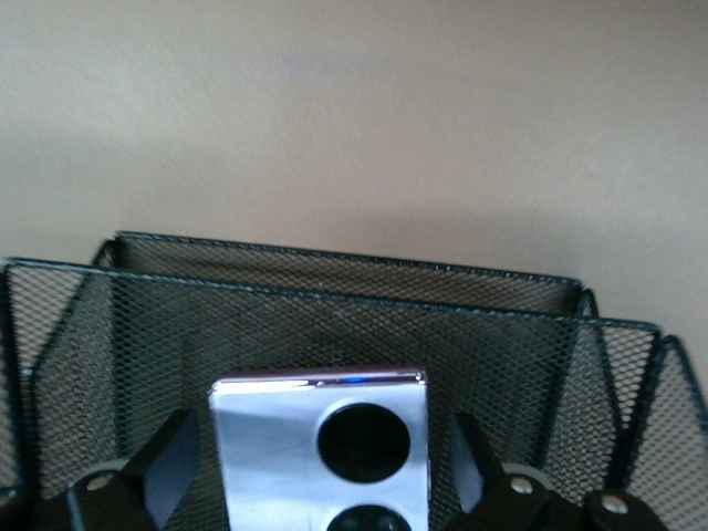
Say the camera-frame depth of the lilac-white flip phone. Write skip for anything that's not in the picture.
approx. 146 mm
